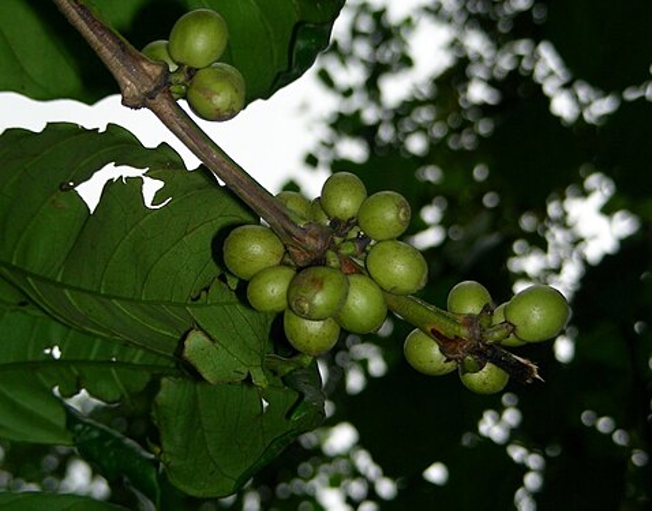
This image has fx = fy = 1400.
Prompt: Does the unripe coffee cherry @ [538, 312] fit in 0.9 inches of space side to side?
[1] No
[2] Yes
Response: [2]

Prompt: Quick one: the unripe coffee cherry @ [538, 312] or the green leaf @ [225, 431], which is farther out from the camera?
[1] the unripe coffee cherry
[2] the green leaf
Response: [2]

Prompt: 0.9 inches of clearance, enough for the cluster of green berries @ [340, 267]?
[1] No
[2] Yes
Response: [1]

